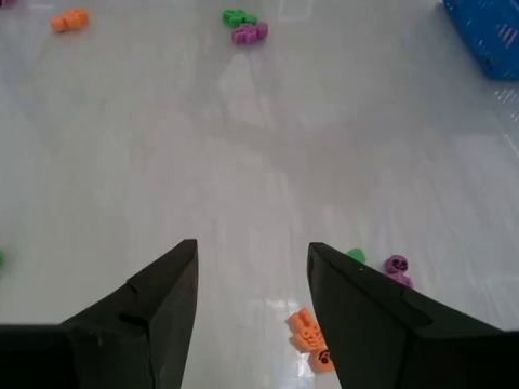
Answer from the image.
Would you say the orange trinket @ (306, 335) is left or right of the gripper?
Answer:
right
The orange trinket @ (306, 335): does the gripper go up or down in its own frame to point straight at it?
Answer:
down
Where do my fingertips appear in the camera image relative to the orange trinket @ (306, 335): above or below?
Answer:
above
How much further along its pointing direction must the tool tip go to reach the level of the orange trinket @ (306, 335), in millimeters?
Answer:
69 millimeters
